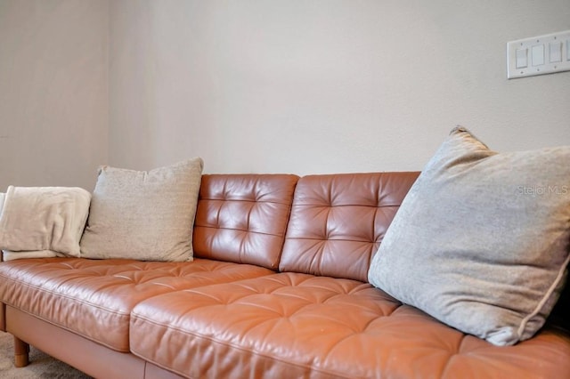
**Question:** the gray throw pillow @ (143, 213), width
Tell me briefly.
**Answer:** It measures about 1.5 ft.

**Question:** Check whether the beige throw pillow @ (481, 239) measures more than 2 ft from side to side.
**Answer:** no

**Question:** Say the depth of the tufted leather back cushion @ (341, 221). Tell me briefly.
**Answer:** 6.1 ft, roughly.

